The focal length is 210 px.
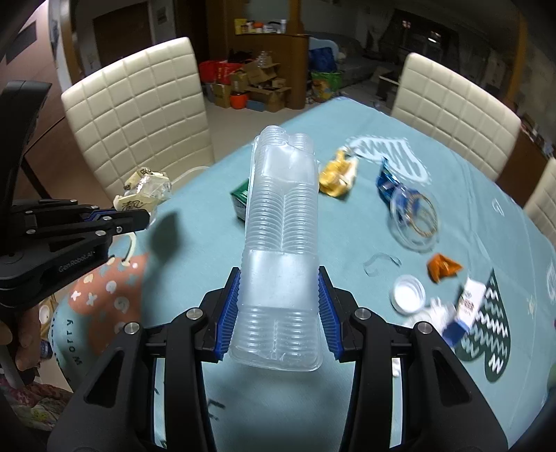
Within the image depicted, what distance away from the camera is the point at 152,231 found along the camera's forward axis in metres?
0.24

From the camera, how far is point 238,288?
0.342 feet

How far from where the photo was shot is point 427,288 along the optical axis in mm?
194

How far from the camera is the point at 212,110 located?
218.0 cm

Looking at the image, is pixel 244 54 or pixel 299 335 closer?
pixel 299 335

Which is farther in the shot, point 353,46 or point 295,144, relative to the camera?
point 353,46

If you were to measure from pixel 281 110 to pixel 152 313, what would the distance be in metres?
2.36

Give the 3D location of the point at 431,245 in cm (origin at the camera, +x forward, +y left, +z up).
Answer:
(22.8, -20.2, -2.9)

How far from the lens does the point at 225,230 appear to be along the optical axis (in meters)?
0.24

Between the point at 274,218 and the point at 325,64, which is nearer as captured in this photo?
the point at 274,218

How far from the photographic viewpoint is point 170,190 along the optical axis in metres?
0.18

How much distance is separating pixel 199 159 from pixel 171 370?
72.2 centimetres

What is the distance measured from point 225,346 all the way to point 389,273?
19.9cm

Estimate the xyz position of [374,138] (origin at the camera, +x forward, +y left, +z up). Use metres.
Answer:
(0.373, -0.191, 0.168)

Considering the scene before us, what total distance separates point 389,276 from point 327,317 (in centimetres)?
15.8

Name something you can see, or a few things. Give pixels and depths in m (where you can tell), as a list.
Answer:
- clear tray (281, 250)
- orange scrap (443, 266): 0.193 m
- round clear lid (415, 219)
- carton (240, 200)
- tissue (440, 313): 0.148 m
- blue wrapper (387, 183): 0.258 m

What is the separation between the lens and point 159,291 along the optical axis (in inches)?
7.54

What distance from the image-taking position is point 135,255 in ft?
0.70
